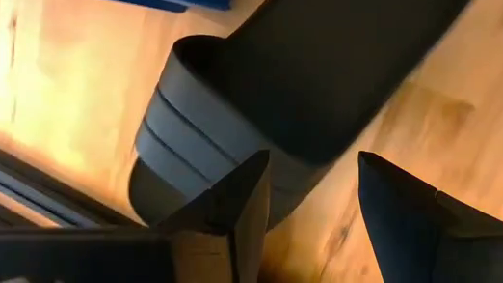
[request] Distance between end-effector fingertips and the black wide-strap slide at (282, 88)? A rough figure will do.
[reply] approximately 3 inches
